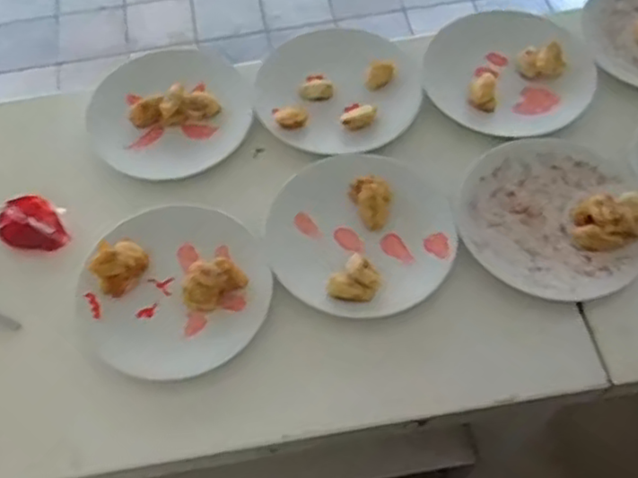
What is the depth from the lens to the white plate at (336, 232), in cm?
73.3
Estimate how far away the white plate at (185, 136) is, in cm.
82.4
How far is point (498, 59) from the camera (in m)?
0.82
